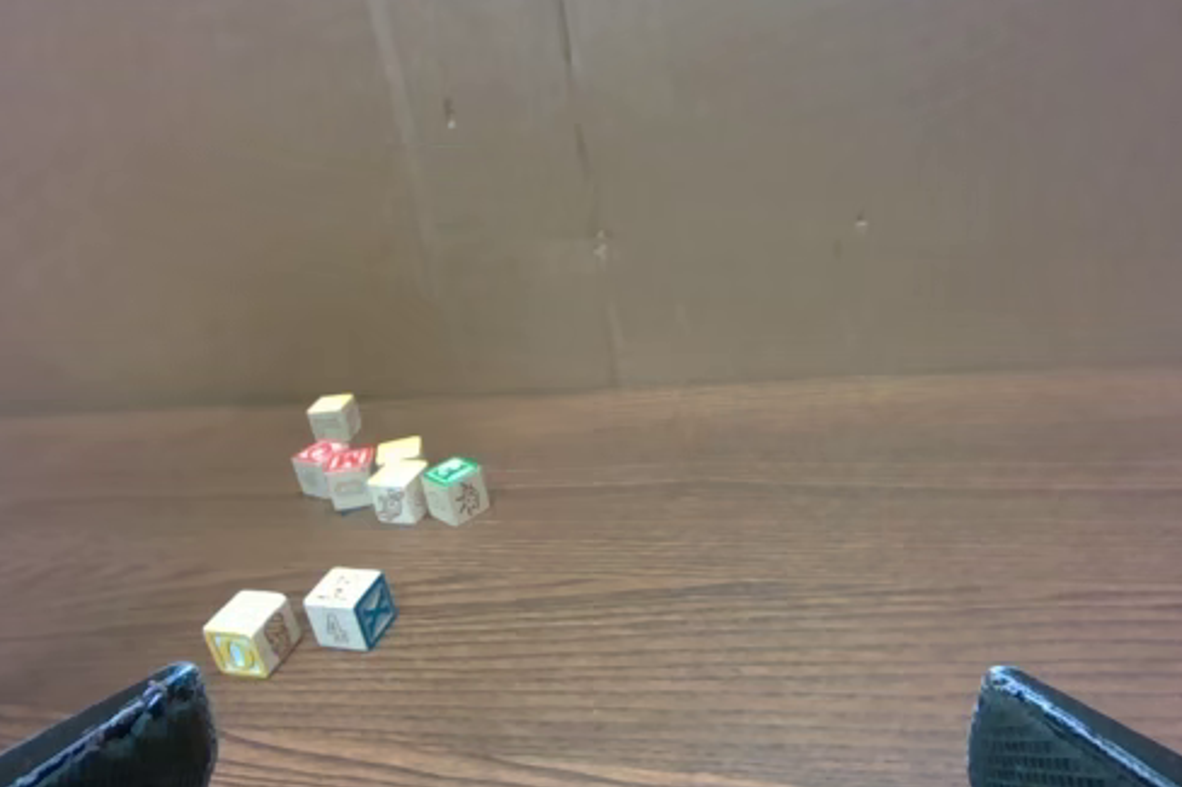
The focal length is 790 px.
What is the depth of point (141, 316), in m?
0.763
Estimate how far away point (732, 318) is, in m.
0.606
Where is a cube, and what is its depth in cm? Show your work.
Pixel: (456, 480)
Opposite edges: (442, 463), (469, 517)
Size in pixels = √((469 - 442)² + (517 - 463)²) = 60 px
Actual size ≈ 3.8 cm
Depth = focal length · actual size / size in pixels = 790 · 3.8 / 60 = 50.0 cm
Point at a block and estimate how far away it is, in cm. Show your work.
Pixel: (250, 630)
Opposite edges: (219, 667), (286, 600)
Size in pixels = √((286 - 219)² + (667 - 600)²) = 95 px
Actual size ≈ 4.8 cm
Depth = focal length · actual size / size in pixels = 790 · 4.8 / 95 = 39.9 cm
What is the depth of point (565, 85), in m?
0.560
